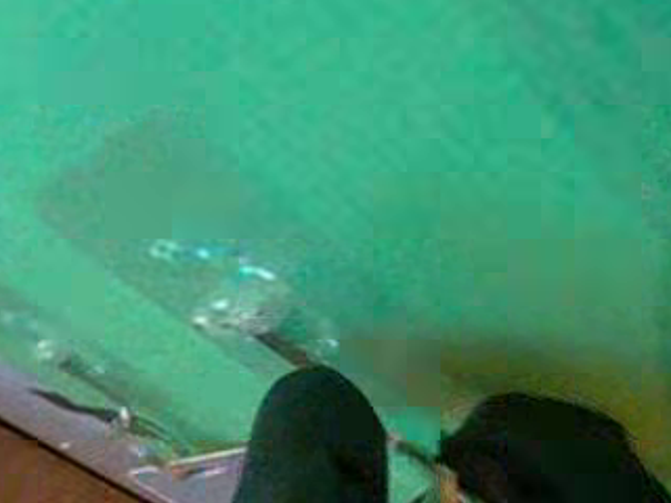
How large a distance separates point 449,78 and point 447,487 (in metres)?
0.04

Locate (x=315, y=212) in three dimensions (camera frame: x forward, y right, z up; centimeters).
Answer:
(8.2, -0.2, 0.4)

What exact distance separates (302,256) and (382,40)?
32mm

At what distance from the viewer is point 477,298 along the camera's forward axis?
8.0 cm

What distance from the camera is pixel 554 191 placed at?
65 millimetres

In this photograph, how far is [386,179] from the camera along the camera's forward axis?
0.07 metres

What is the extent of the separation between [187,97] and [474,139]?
0.087 ft

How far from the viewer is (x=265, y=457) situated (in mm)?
77

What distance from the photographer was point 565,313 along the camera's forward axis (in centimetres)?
7.6

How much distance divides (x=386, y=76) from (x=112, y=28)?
0.03 metres

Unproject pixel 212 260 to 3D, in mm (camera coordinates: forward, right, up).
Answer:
(98, -14, -1)

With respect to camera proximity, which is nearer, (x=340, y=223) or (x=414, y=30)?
(x=414, y=30)

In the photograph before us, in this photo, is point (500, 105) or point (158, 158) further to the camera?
point (158, 158)

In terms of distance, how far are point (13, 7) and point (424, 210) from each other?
0.130 feet

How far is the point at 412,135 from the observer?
67mm

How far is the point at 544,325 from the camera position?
79 millimetres

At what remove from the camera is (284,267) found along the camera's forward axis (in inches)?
3.65

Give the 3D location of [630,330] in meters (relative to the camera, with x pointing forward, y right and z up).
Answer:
(0.074, 0.026, -0.007)

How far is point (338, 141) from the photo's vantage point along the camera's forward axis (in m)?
0.07

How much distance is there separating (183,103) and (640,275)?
0.138ft
